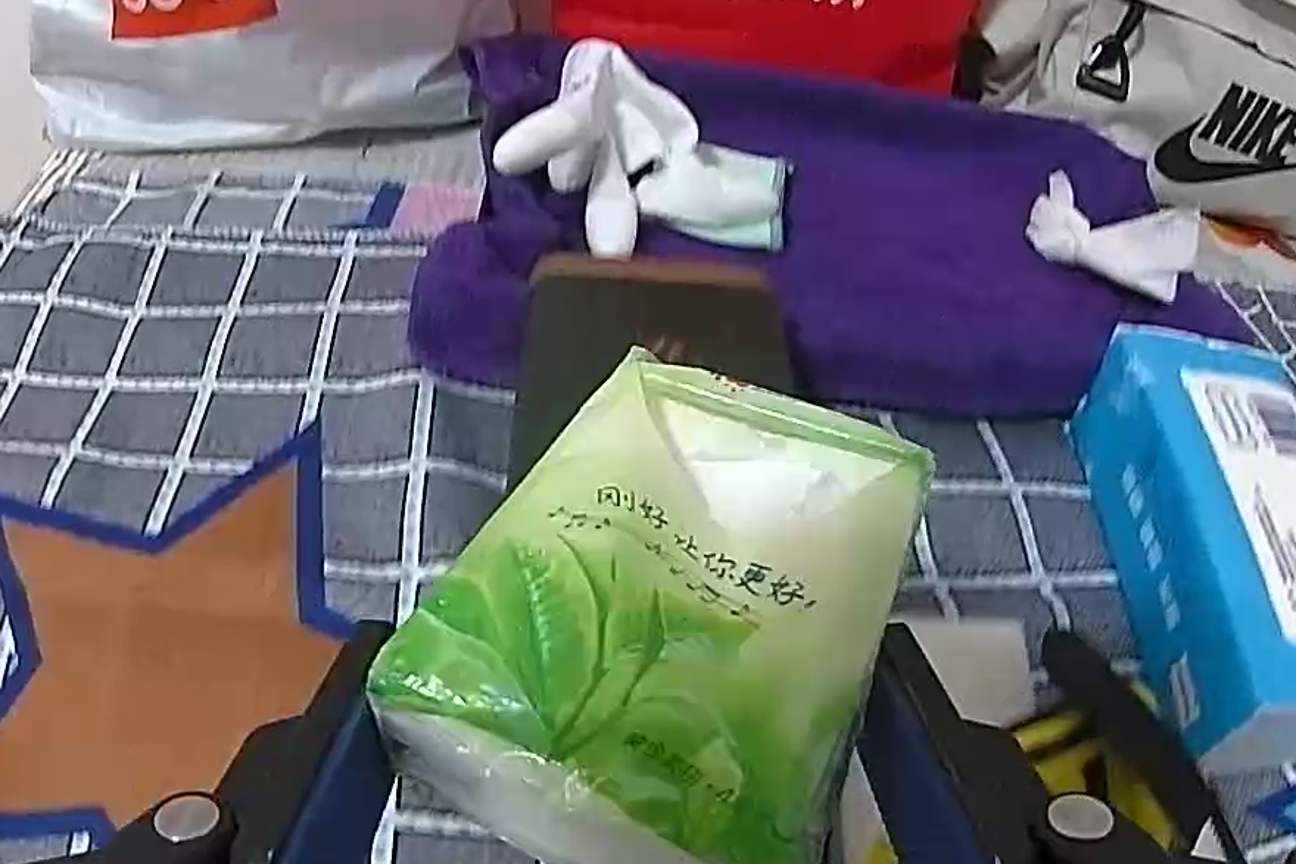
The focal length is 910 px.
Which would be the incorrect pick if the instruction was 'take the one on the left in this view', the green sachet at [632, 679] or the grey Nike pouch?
the grey Nike pouch
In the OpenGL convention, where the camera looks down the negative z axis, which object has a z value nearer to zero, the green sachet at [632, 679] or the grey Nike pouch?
the green sachet
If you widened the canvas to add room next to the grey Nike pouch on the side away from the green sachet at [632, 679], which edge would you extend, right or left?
right
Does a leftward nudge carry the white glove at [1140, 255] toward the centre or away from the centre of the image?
toward the centre
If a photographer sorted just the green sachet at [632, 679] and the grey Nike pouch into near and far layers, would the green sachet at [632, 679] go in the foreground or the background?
the foreground
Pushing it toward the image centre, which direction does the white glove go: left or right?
left
